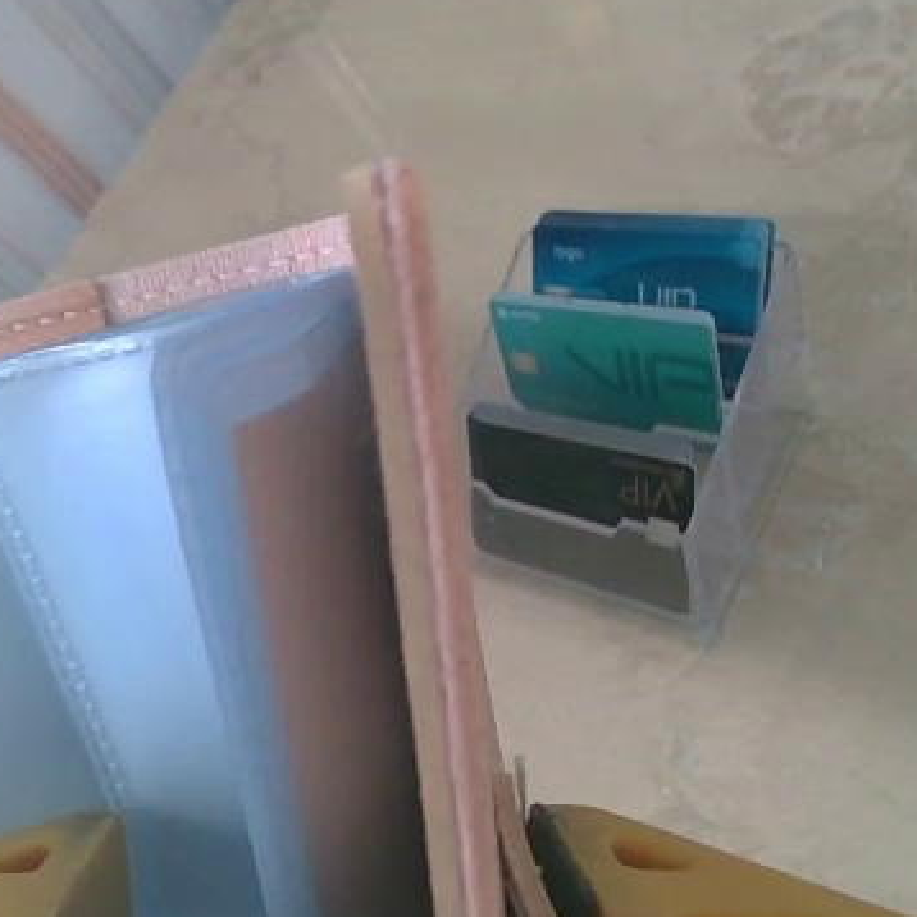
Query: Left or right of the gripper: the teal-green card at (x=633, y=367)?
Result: right
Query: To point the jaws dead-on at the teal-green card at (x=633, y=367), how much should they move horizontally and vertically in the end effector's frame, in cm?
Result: right: 10.2 cm, then down: 4.5 cm
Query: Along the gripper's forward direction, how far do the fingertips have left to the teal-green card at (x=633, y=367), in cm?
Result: 26.0 cm
